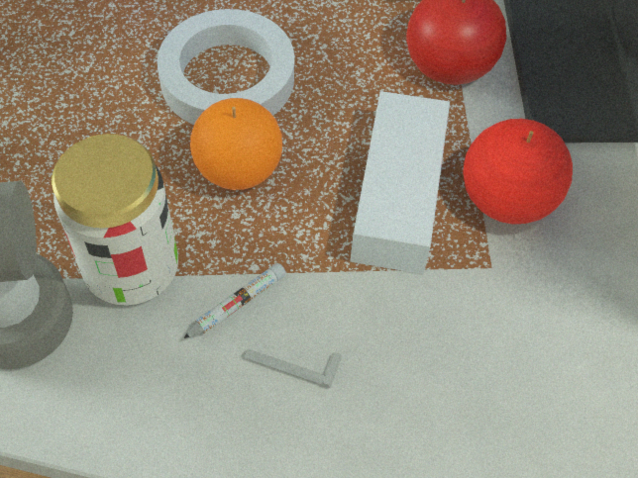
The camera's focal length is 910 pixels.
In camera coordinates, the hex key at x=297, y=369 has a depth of 62 cm.
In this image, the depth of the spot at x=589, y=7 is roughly 80 cm.
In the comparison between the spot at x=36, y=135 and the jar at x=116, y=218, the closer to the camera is the jar at x=116, y=218.
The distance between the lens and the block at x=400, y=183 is 66 cm.
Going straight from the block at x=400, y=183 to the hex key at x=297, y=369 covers 15 cm.
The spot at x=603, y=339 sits 64 cm from the camera.
